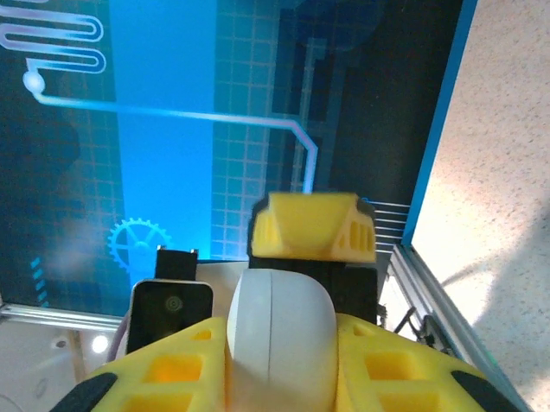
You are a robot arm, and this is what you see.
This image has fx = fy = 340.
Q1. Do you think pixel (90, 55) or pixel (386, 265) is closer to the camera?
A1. pixel (90, 55)

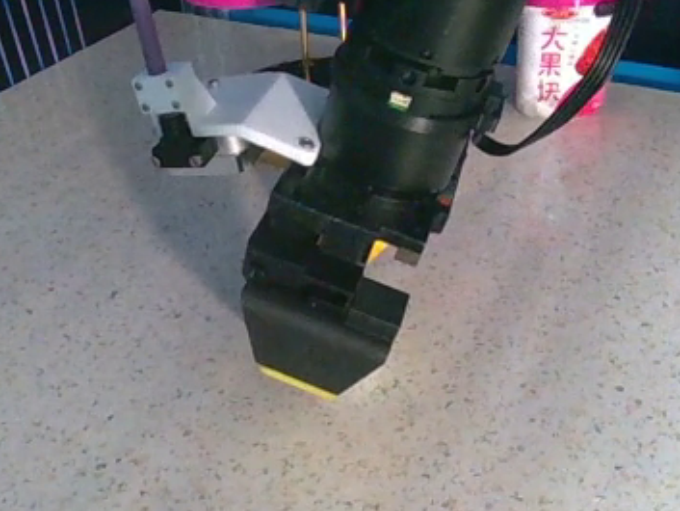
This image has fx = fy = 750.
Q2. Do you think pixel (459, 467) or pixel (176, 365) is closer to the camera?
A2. pixel (459, 467)

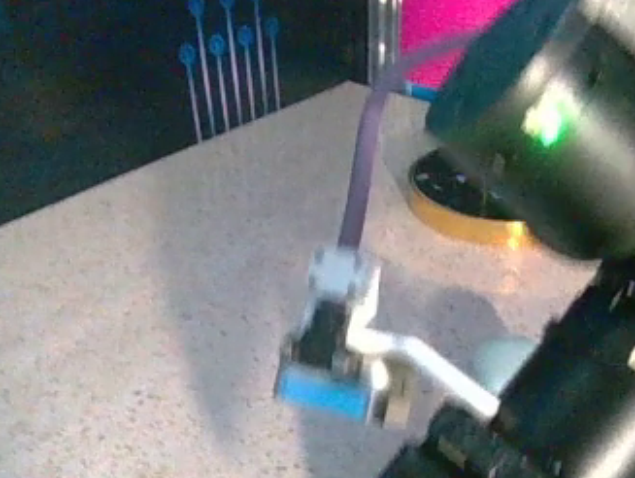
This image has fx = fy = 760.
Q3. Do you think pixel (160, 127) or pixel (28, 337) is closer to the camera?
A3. pixel (28, 337)

